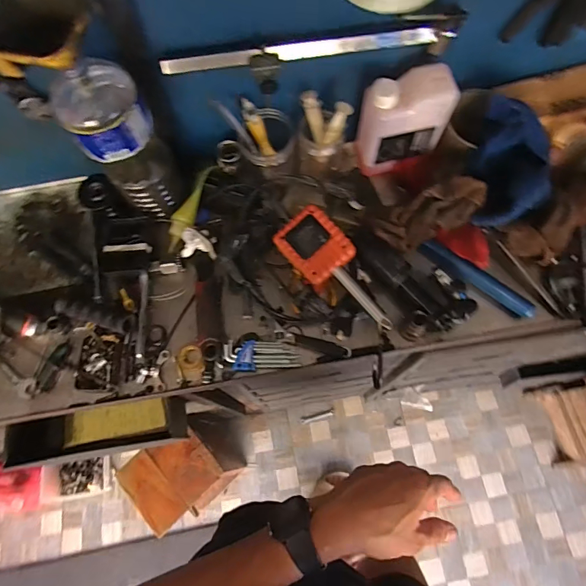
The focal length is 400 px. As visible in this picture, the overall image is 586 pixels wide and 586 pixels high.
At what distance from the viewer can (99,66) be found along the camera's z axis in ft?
1.62

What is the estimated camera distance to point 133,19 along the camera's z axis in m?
0.48

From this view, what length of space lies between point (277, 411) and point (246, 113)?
43.08 inches

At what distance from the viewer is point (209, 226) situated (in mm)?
709

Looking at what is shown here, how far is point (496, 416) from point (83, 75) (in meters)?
1.52

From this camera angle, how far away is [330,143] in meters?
0.64

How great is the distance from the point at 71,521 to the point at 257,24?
63.01 inches

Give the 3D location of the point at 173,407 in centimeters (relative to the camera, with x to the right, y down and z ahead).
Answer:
(-24.1, 23.1, 81.2)

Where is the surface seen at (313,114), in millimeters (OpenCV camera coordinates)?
(32, -278, 627)

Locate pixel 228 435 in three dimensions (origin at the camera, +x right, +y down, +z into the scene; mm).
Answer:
(-232, 514, 1448)

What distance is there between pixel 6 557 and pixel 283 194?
5.141 feet

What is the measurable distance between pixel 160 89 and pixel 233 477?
1.25 meters

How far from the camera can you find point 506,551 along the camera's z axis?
1.29 meters

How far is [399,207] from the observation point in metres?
0.68

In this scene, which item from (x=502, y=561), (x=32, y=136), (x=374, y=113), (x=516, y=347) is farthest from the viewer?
(x=502, y=561)

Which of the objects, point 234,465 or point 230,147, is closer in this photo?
point 230,147

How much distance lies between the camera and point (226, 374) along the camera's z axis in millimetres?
608

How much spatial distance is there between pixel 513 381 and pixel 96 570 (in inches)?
58.42

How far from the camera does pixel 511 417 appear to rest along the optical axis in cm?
142.0

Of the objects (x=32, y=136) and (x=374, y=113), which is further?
(x=32, y=136)

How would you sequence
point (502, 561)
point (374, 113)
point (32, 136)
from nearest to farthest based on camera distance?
1. point (374, 113)
2. point (32, 136)
3. point (502, 561)

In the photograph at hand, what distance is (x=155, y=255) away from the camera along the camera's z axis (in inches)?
27.65

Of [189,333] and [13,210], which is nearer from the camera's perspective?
[189,333]
